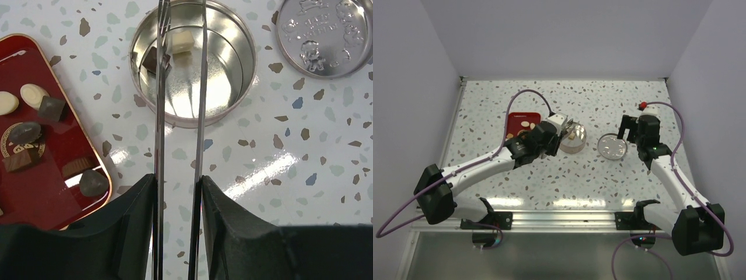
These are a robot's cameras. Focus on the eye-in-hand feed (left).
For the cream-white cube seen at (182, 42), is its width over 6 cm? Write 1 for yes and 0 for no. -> 0
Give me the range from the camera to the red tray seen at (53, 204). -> 28.1 cm
